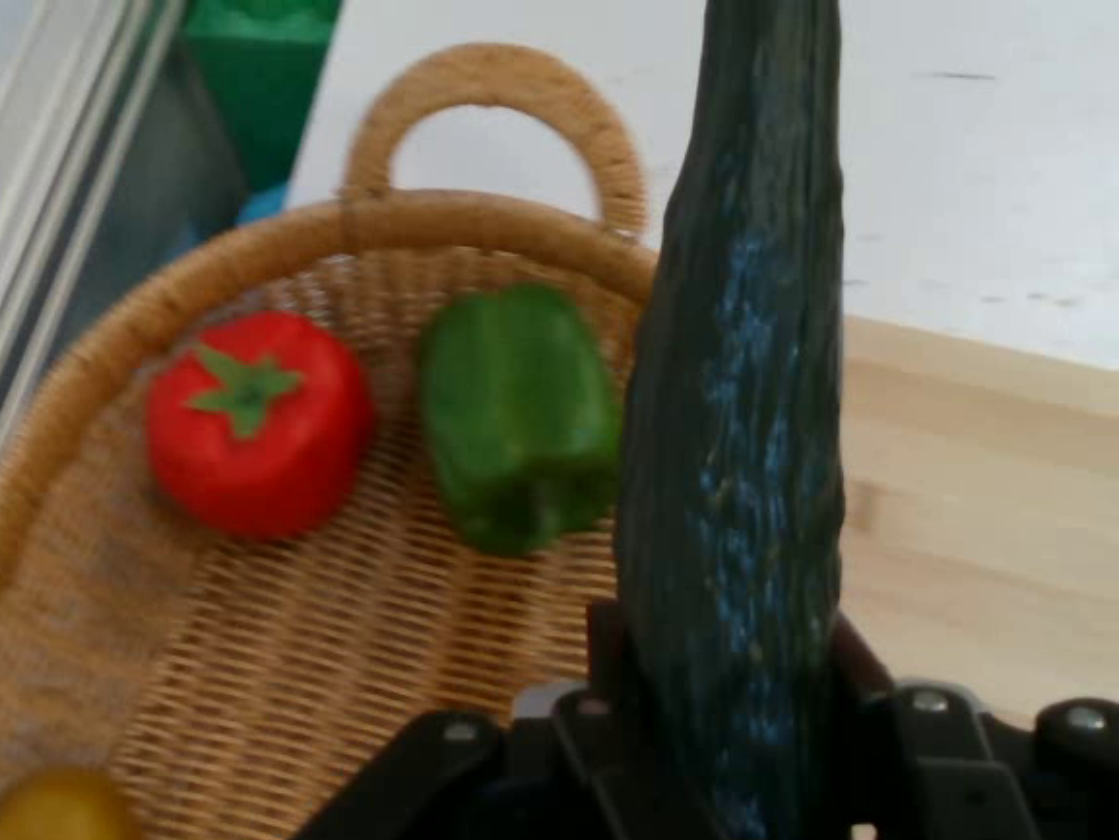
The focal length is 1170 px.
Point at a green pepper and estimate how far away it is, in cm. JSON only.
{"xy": [520, 420], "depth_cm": 36.9}
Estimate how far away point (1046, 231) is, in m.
0.491
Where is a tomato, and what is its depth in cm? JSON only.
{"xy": [256, 423], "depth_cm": 37.7}
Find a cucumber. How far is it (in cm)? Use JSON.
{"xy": [743, 447], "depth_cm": 14.9}
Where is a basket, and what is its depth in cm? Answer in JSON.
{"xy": [130, 643], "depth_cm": 41.4}
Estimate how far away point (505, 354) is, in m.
0.380
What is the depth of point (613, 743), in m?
0.127
